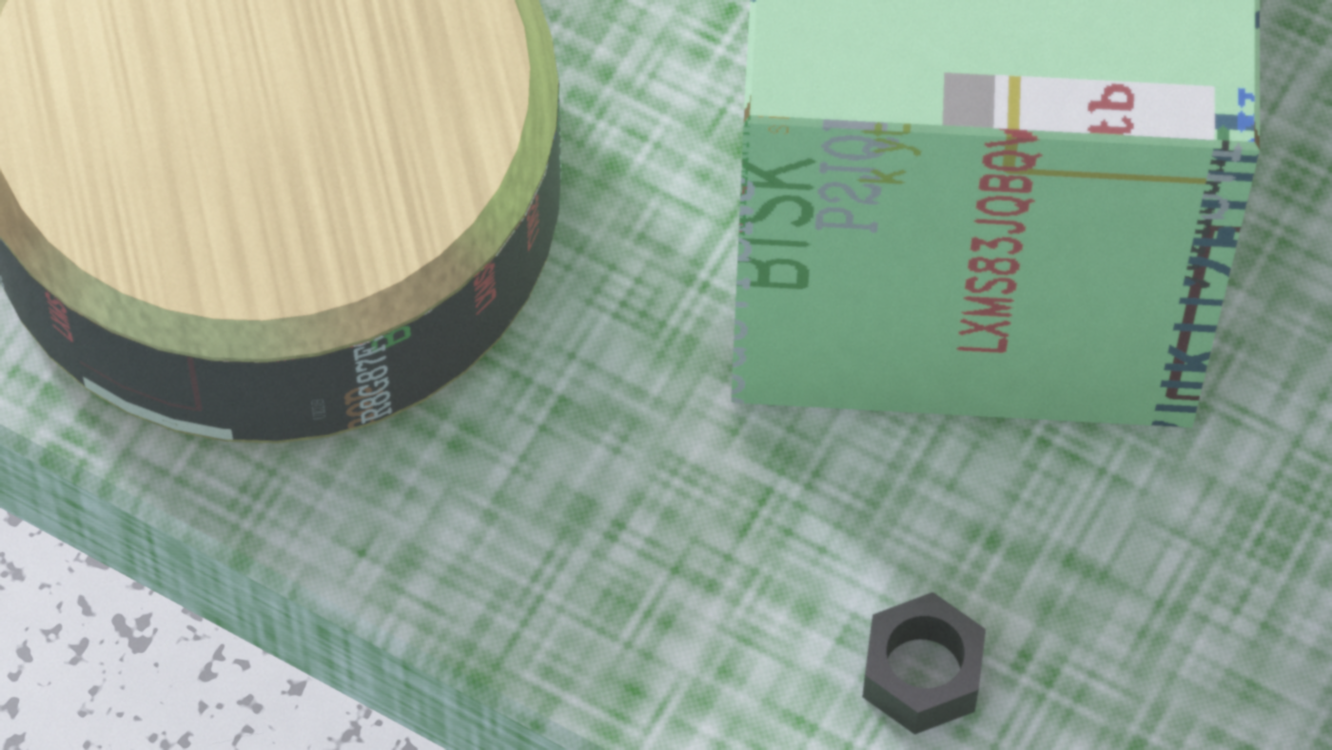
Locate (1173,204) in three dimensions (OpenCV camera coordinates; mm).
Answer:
(67, -23, 638)

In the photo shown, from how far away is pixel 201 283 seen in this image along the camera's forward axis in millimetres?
668

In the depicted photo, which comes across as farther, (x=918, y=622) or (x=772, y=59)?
(x=918, y=622)

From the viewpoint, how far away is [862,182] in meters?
0.637

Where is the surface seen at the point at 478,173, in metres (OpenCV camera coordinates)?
(-0.026, -0.028, 0.676)

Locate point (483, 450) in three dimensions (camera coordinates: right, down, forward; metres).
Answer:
(-0.026, 0.011, 0.696)

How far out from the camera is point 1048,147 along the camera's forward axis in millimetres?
626

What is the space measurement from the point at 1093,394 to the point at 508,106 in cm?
9.3

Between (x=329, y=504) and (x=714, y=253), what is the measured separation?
0.069 meters

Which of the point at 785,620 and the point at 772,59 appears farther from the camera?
the point at 785,620

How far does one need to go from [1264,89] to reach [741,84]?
0.258ft

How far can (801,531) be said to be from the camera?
0.690 meters

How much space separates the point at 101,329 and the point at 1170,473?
0.155m

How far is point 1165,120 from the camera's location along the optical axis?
0.625 meters

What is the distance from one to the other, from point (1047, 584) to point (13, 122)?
6.32 inches

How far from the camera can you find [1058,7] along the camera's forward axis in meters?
0.632

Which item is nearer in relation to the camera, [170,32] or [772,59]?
[772,59]

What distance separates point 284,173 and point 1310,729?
16.4 cm

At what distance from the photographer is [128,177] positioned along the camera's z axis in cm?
67.5

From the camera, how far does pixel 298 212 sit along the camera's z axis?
26.50 inches

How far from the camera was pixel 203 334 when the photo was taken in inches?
26.24
